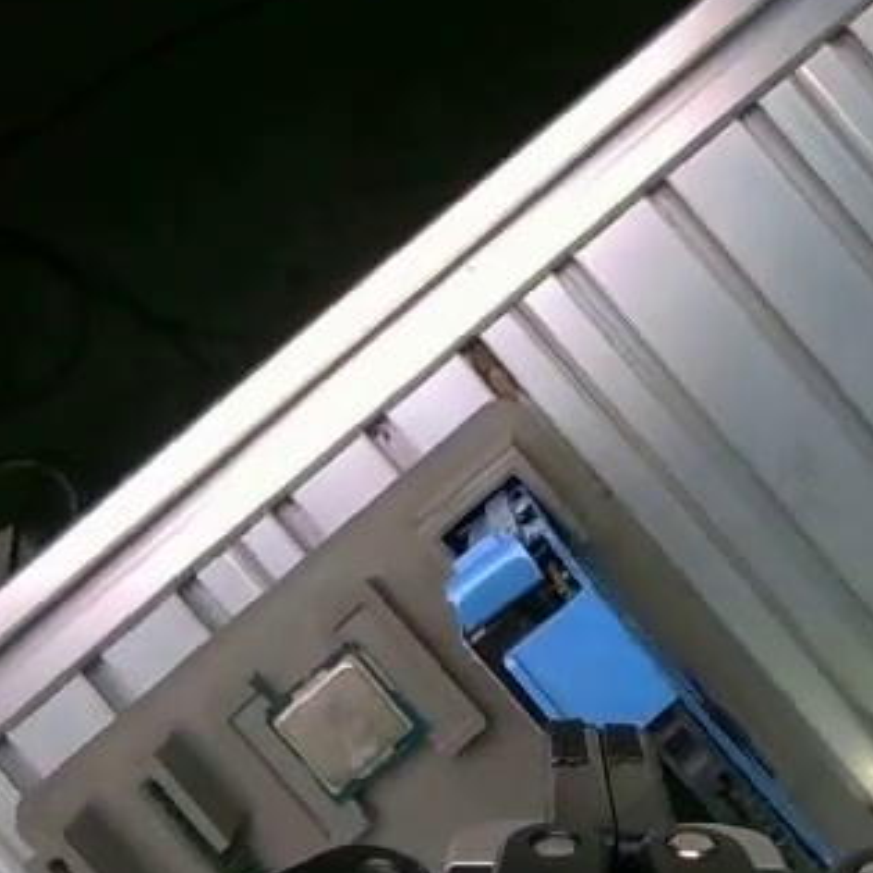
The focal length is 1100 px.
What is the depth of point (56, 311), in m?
1.168
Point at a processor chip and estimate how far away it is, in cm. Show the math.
Position in the image: (342, 721)
Edge pixels: (309, 681), (382, 769)
Apparent span = √((382 − 309)² + (769 − 681)²) = 114 px
Physical span ≈ 3.5 cm
Distance from the camera = focal length × physical span / apparent span = 1100 × 3.5 / 114 = 33.8 cm
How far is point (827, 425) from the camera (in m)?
0.359
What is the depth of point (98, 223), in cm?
116.9
